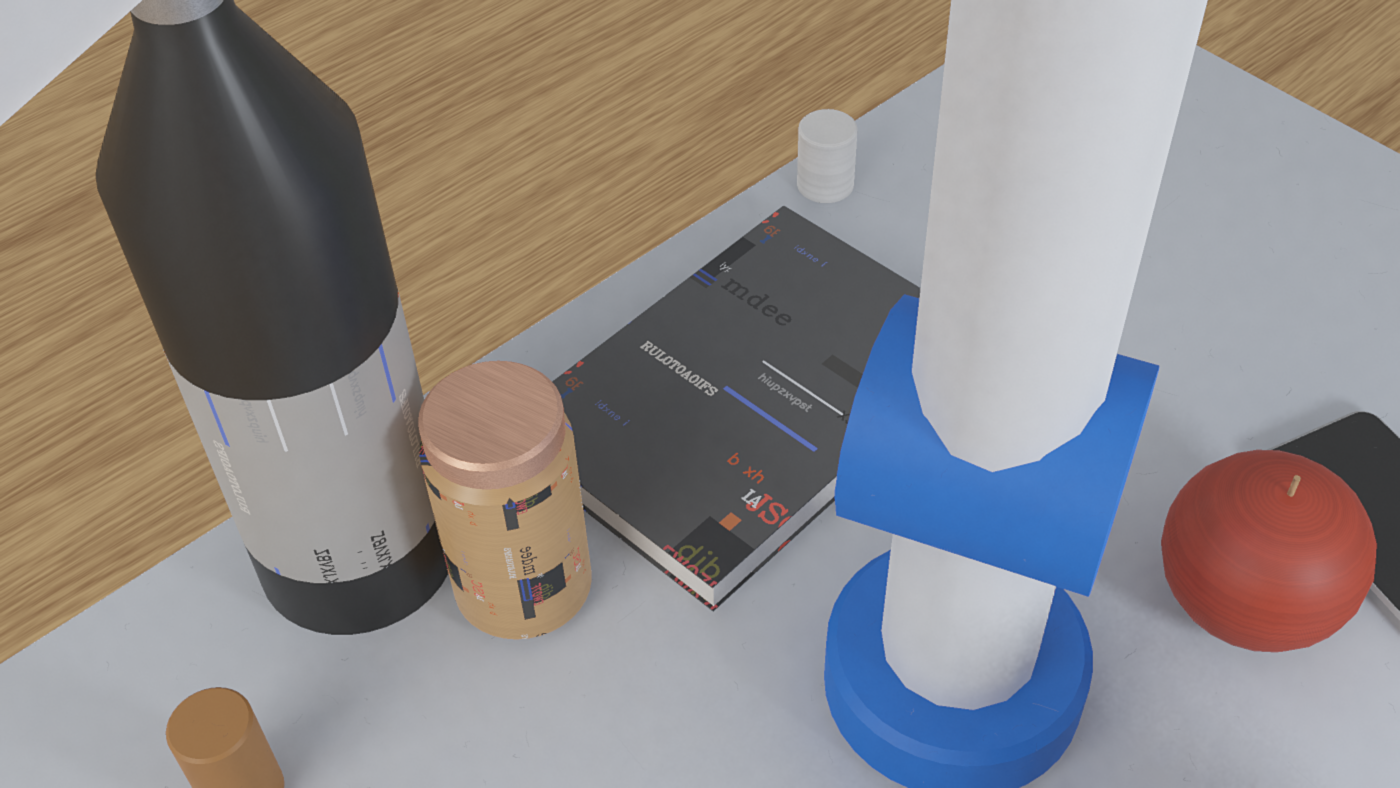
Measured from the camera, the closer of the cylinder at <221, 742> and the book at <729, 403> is the cylinder.
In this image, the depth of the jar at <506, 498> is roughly 60.0 cm.
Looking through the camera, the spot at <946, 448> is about 50.4 cm away.
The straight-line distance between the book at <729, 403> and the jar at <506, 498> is 16.6 cm.
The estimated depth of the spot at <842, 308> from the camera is 77.6 cm.
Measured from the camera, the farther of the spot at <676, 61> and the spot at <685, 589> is the spot at <676, 61>.
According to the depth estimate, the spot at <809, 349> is 75.8 cm from the camera.
